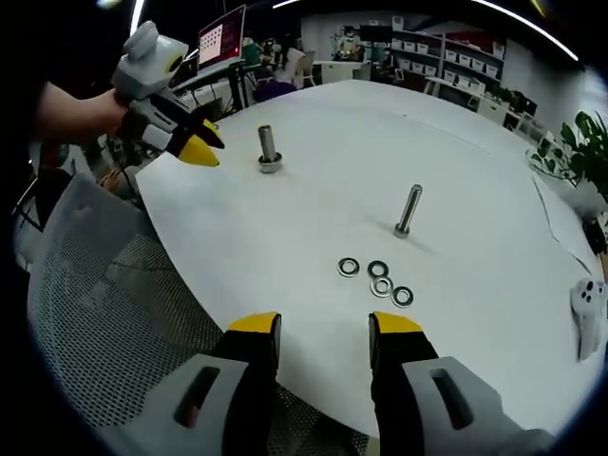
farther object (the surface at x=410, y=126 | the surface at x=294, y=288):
The surface at x=410, y=126
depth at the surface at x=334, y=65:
2.756 m
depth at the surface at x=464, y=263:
0.167 m
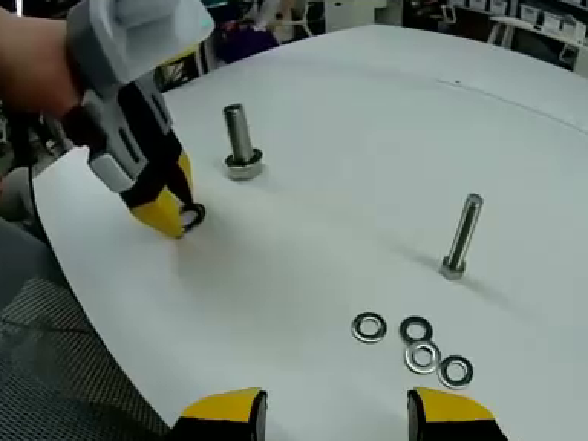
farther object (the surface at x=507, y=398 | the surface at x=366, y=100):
The surface at x=366, y=100
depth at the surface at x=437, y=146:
0.314 m
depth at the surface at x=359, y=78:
0.496 m
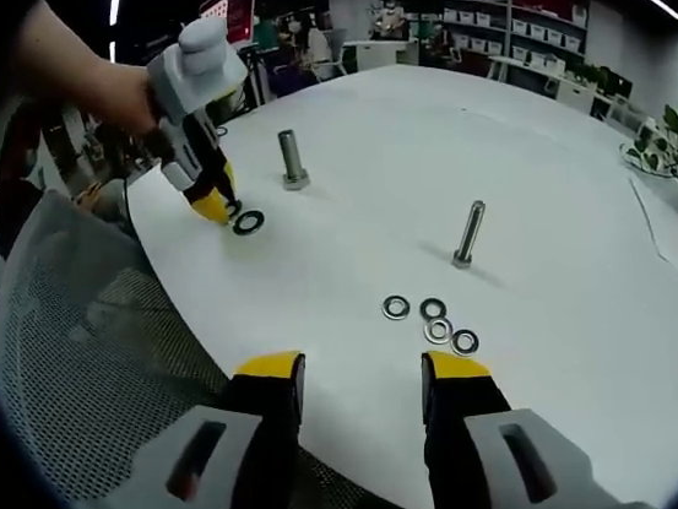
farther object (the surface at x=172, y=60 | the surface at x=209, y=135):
The surface at x=209, y=135
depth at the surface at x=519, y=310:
0.161 m
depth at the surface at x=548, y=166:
0.286 m
